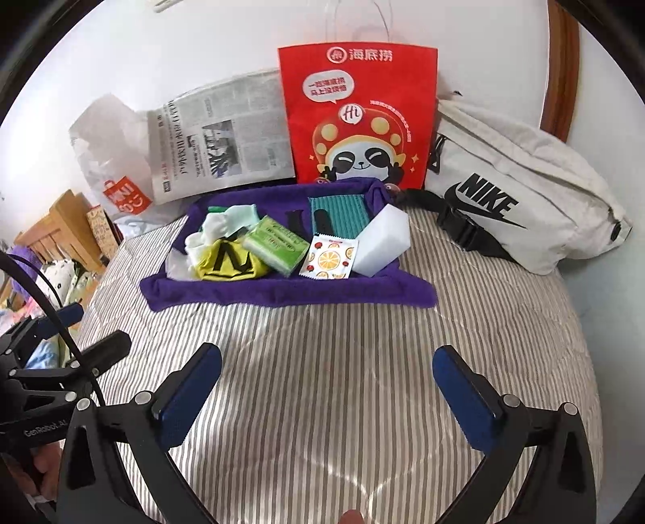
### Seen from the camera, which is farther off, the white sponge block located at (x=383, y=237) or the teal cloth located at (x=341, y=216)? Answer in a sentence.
Of the white sponge block located at (x=383, y=237) and the teal cloth located at (x=341, y=216), the more remote from the camera is the teal cloth.

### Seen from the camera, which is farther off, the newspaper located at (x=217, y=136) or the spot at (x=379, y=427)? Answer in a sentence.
Of the newspaper located at (x=217, y=136) and the spot at (x=379, y=427), the more remote from the camera is the newspaper located at (x=217, y=136).

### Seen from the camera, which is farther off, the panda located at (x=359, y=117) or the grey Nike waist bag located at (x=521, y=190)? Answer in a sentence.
Of the panda located at (x=359, y=117) and the grey Nike waist bag located at (x=521, y=190), the more remote from the camera is the panda.

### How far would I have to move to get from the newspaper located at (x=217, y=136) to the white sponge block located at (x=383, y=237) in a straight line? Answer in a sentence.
In the real scene, the newspaper located at (x=217, y=136) and the white sponge block located at (x=383, y=237) are separated by 33.1 cm, point to point.

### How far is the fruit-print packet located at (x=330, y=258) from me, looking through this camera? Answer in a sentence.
The camera is separated from the fruit-print packet located at (x=330, y=258) by 31.5 cm.

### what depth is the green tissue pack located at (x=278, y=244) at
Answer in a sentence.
The green tissue pack located at (x=278, y=244) appears at a camera distance of 30.7 cm.

